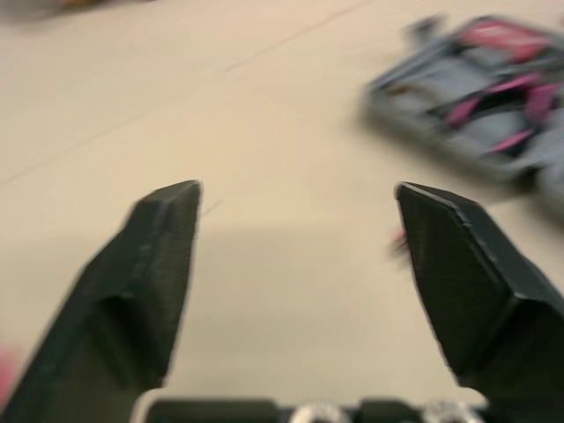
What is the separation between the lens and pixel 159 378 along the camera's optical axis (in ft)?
0.229

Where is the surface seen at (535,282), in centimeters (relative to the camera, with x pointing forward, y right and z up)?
(5.8, 4.3, -1.2)

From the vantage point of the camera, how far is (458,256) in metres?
0.068

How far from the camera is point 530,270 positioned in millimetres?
59

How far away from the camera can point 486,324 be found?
61 mm

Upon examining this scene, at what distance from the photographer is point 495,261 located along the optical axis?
0.061 meters

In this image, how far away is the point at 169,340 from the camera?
70 millimetres

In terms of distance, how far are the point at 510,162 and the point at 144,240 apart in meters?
0.217

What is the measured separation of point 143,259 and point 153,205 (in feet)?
0.049

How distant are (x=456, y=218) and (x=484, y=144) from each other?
179mm

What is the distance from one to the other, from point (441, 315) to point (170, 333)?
2.26 inches

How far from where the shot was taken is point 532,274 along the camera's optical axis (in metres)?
0.059

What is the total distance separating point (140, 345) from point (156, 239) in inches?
0.78

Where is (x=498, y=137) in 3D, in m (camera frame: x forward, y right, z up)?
(0.220, 0.138, 0.048)

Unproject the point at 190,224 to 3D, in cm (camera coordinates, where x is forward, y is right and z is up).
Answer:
(8.8, -2.3, -0.3)

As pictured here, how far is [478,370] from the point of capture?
6.7 centimetres

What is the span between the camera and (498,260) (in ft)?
0.199
